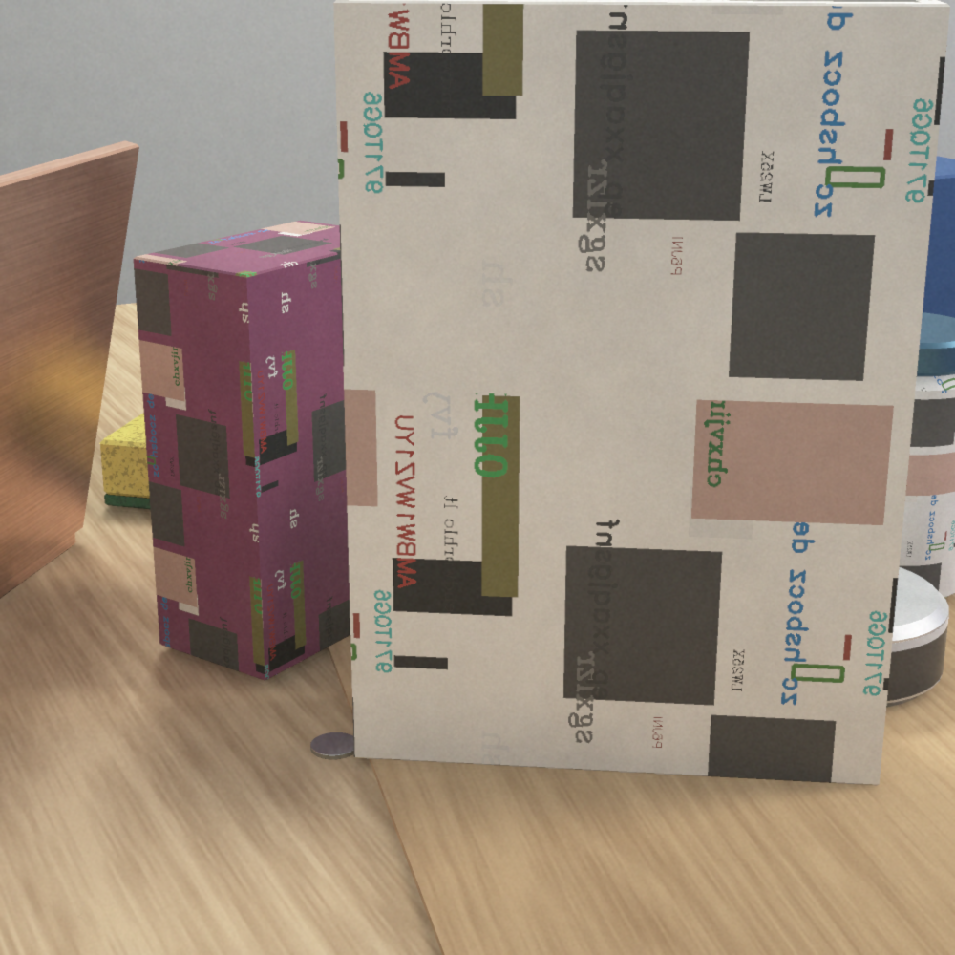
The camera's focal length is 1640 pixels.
Q1. If you measured straight from the coin at x=332, y=746 to the box at x=246, y=444 with a ruler, what would you get?
A1. I'd say 12.2 cm.

Q2. need distance pixel x=520, y=555 to pixel x=572, y=692
A2. The distance is about 5.6 cm.

Q3. More than 90 cm between the camera and the box at x=246, y=444? True or false?
A3. false

